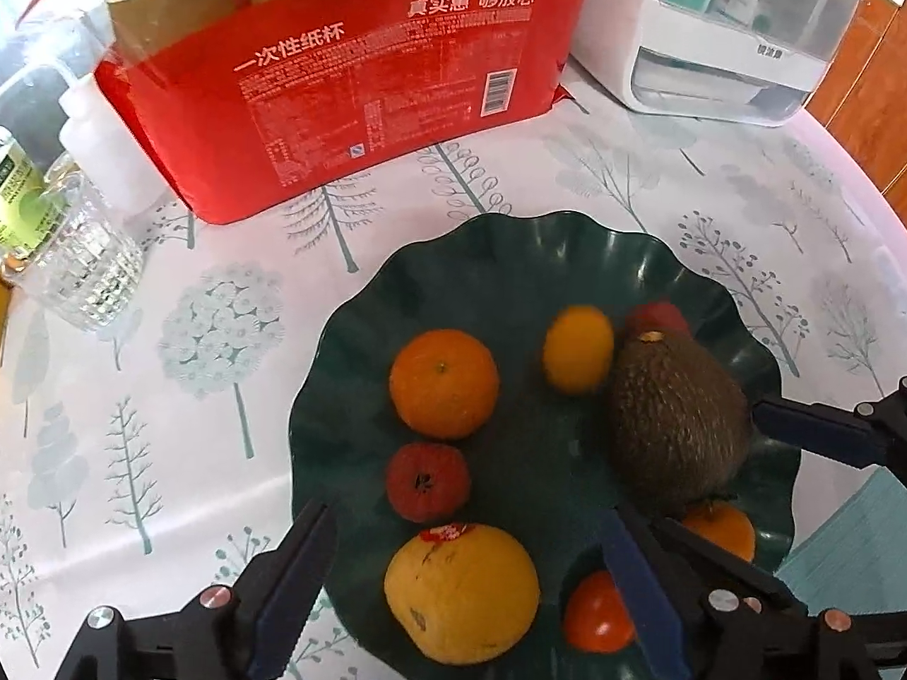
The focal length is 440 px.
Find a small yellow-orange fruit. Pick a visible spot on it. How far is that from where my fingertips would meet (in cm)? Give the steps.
Where the fingertips would meet: at (463, 511), depth ≈ 13.1 cm
Small yellow-orange fruit: at (578, 348), depth ≈ 17.2 cm
Ahead = object depth - fingertip depth = 17.2 - 13.1 = 4.1 cm
Right of the fingertips ≈ 4.7 cm
Down from the fingertips ≈ -5.5 cm
Total distance = √(ahead² + right² + down²) = √(4.1² + 4.7² + (-5.5)²) = 8.3 cm
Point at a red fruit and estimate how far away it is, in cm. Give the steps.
Position in the image: (427, 482)
Edges: (385, 483), (470, 483)
Span in pixels = 470 - 385 = 85 px
True span ≈ 3.3 cm
Depth = focal length × true span / span in pixels = 440 × 3.3 / 85 = 17.1 cm
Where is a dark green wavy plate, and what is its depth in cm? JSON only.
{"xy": [538, 260], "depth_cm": 21.3}
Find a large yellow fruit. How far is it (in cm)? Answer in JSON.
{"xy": [462, 592], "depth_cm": 13.0}
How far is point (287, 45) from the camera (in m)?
0.139
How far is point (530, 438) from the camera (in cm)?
19.4
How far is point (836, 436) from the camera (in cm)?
11.1
